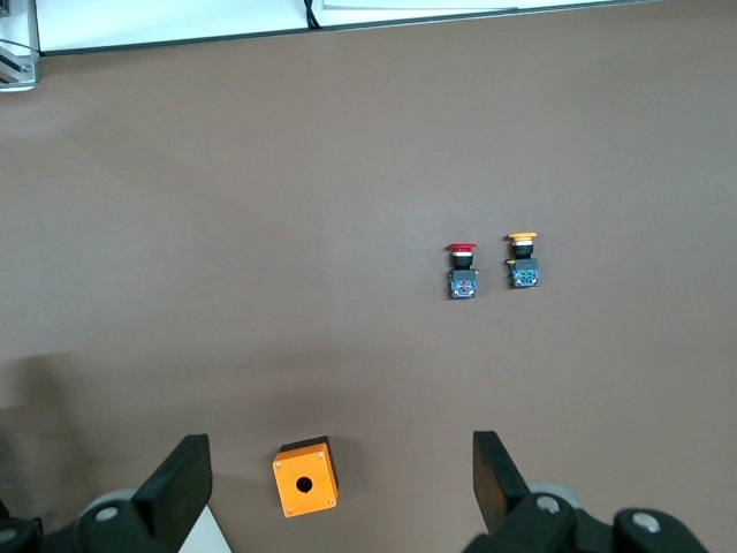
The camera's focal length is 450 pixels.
From where this photo was taken, how far away is the surface at [486, 378]?
Around 25.8 in.

Next, the distance between the surface at [241, 507] and the surface at [355, 349].
11.5 in

Estimate the distance from the camera to the surface at [93, 454].
I'd estimate 25.9 in.

What distance separates the surface at [652, 217] from the camera?
Maybe 25.7 in.

Judge whether the surface at [281, 69] lies more than 10 in away from the camera. (yes/no)
Yes.

Checking: how far is the surface at [281, 69] from the surface at [93, 454]?
Around 25.0 in.

